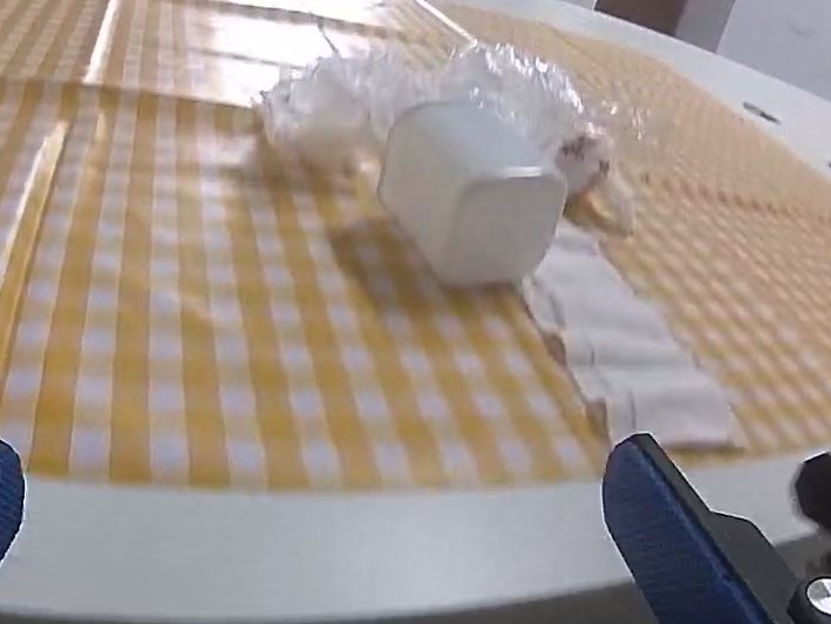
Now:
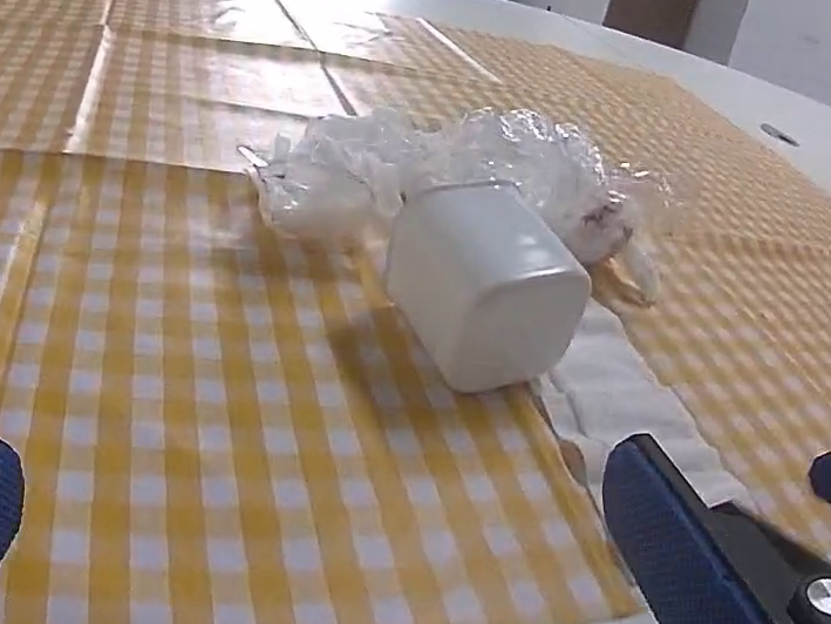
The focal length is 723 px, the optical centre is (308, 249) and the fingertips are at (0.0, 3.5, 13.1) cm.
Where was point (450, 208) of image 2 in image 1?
[438, 119]
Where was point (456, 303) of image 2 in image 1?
[444, 201]
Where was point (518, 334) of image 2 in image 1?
[502, 234]
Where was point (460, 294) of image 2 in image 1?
[448, 191]
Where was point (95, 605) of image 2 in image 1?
[116, 436]
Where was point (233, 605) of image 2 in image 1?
[244, 440]
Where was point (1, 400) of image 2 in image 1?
[29, 274]
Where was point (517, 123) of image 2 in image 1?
[500, 57]
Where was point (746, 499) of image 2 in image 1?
[718, 393]
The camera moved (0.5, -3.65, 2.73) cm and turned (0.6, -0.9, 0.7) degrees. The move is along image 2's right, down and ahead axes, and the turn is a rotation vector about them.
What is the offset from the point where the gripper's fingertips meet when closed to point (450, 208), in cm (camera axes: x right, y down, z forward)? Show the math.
Same point in image 1: (438, 119)
Lens distortion: small
With the camera's turn undone = (438, 119) rotated by (-0.6, 0.9, -0.7) degrees = (448, 125)
Parallax in y = 125 - 208 = -83 px
Pixels from centre = 125 - 249 = -124 px
Depth = (focal length · move down - pixels from centre · move ahead) / parallax = (723 · (-3.65) - (-124) · 2.73) / (-83) = (-2638.95 - (-338.52)) / (-83) = -2300.43 / (-83) = 27.7 cm
Right of the camera = (x - centre x) · depth / focal length = (450 - 308) · 27.7 / 723 = 5.4 cm
Down from the camera = (y - centre y) · depth / focal length = (208 - 249) · 27.7 / 723 = -1.6 cm
Offset = (right, down, depth) - fingertips = (5.4, -1.6, 27.7) - (0.0, 3.5, 13.1) = (5.4, -5.1, 14.6) cm
Is that point where the fingertips would close? no
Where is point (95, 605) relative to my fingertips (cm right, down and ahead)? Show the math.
Same point in image 1: (116, 436)
Lens distortion: too large to triangulate
Depth ≈ 16.4 cm
Right of the camera ≈ -5.5 cm
Down from the camera ≈ 9.2 cm
Offset = (right, down, depth) - fingertips = (-5.5, 9.2, 16.4) - (0.0, 3.5, 13.1) = (-5.5, 5.7, 3.3) cm
Is that point where the fingertips would close? no
